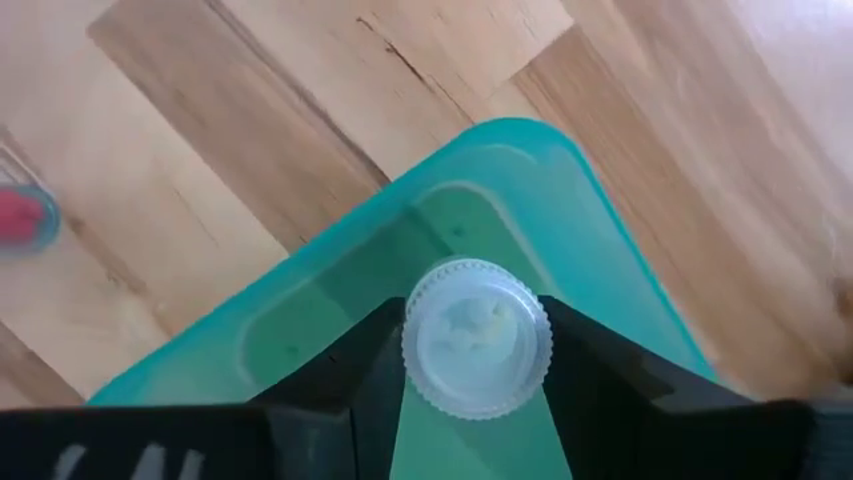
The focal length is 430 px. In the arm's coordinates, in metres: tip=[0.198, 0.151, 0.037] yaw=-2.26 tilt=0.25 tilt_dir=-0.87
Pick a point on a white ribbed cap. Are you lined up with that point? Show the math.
White ribbed cap: at (476, 339)
Going straight down, the gripper lands at: (477, 312)
Gap right in the image ≈ -0.003 m
Gap up in the image ≈ 0.001 m
Image right, in the arm's axes = (cos(yaw), sin(yaw)) = (cos(-2.26), sin(-2.26)) = (-0.636, -0.772)
Image up, in the arm's axes = (-sin(yaw), cos(yaw)) = (0.772, -0.636)
Move = gap right * image right + gap up * image up = -0.003 * (-0.636, -0.772) + 0.001 * (0.772, -0.636) = (0.003, 0.002) m
Goal = tip + move = (0.198, 0.151) + (0.003, 0.002) = (0.201, 0.153) m
Length of the move = sqrt(0.003^2 + 0.002^2) = 0.004 m
Lined up (within 0.02 m)? 0.004 < 0.02, so yes
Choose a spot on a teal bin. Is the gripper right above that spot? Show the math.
Teal bin: at (525, 140)
Going straight down, the gripper lands at: (477, 312)
Gap right in the image ≈ 0.025 m
Gap up in the image ≈ 0.049 m
Image right, in the arm's axes = (cos(yaw), sin(yaw)) = (cos(-2.26), sin(-2.26)) = (-0.636, -0.772)
Image up, in the arm's axes = (-sin(yaw), cos(yaw)) = (0.772, -0.636)
Move = gap right * image right + gap up * image up = 0.025 * (-0.636, -0.772) + 0.049 * (0.772, -0.636) = (0.022, -0.050) m
Goal = tip + move = (0.198, 0.151) + (0.022, -0.050) = (0.220, 0.101) m
Length of the move = sqrt(0.022^2 + (-0.050)^2) = 0.055 m
Lined up (within 0.02 m)? 0.055 >= 0.02, so no
